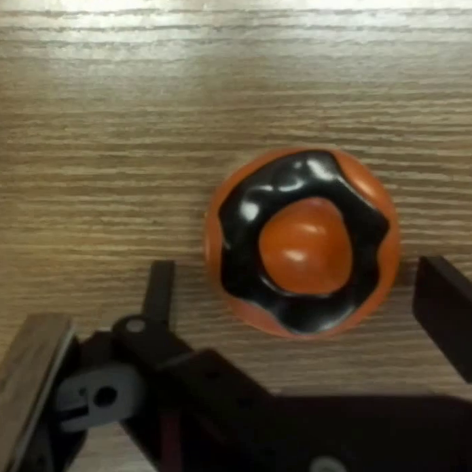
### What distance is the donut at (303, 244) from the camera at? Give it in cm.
14.8 centimeters.

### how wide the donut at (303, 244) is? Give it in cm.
I'd estimate 6.0 centimeters.

